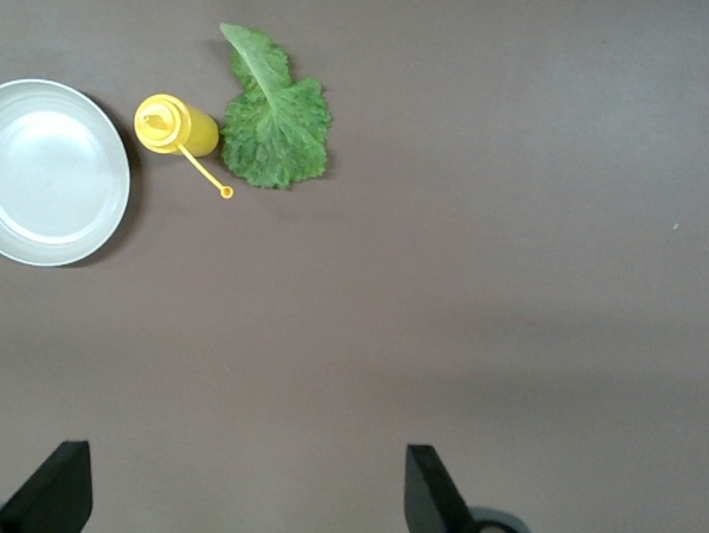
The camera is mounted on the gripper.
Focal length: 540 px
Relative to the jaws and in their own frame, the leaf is 0 cm to the right, 16 cm up and 41 cm forward.
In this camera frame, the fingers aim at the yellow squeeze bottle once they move up.
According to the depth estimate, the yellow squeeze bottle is 43 cm from the camera.
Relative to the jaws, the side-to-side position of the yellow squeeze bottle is 8 cm to the left.
